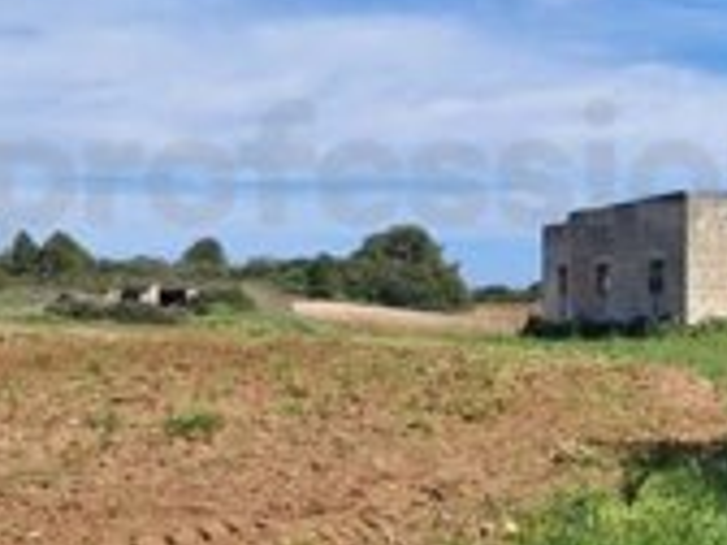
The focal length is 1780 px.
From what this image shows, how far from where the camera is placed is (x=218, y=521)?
11790 millimetres

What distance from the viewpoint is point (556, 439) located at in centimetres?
1684

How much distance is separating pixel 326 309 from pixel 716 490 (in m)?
40.6

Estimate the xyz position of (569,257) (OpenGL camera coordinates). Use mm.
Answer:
(5672, 417, -48630)

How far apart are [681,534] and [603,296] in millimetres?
35220

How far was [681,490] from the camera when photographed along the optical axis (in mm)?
13474

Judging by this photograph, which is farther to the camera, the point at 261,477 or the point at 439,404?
the point at 439,404

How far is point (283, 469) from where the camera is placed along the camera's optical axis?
14187 mm

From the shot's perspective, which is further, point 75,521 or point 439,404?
point 439,404

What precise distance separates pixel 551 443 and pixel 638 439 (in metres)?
1.33

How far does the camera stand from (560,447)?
1623 centimetres

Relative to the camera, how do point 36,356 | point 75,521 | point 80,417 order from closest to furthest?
point 75,521
point 80,417
point 36,356

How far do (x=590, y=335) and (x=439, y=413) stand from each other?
90.7 ft

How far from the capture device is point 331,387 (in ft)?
64.3

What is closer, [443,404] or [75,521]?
[75,521]

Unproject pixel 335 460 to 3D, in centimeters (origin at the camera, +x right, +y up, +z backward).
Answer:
(-22, -154, -1474)

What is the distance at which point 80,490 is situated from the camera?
13.4 m

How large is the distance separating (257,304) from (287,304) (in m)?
2.16

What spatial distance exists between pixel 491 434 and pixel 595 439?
1.08 meters

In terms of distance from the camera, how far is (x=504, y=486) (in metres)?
13.7

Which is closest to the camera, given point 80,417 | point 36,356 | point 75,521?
point 75,521

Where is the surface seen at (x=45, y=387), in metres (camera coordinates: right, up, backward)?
(-3.32, -1.20, -19.07)

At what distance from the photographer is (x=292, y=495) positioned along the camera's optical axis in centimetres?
1290
